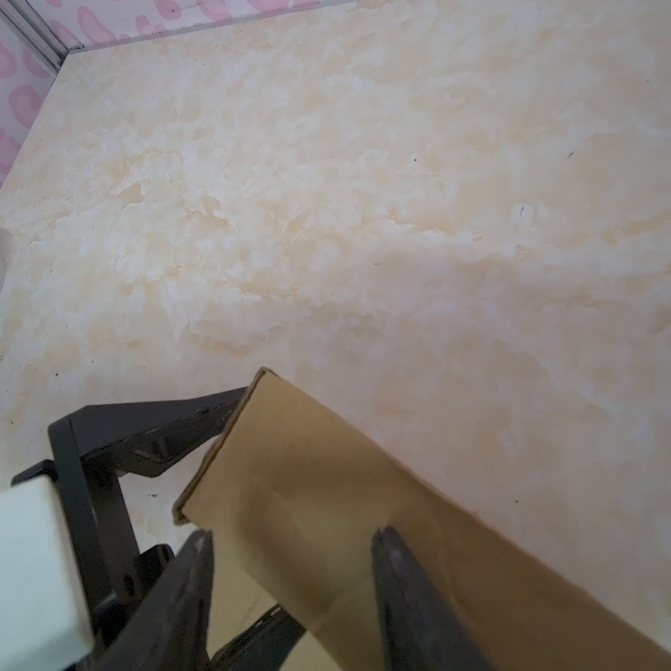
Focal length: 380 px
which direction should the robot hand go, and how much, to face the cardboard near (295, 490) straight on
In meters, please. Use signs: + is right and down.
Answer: (0.003, -0.004)
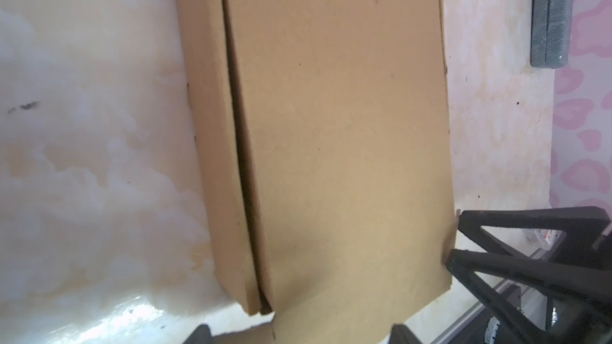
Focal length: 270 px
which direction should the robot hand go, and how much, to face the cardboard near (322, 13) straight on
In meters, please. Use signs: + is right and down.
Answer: (0.012, -0.096)
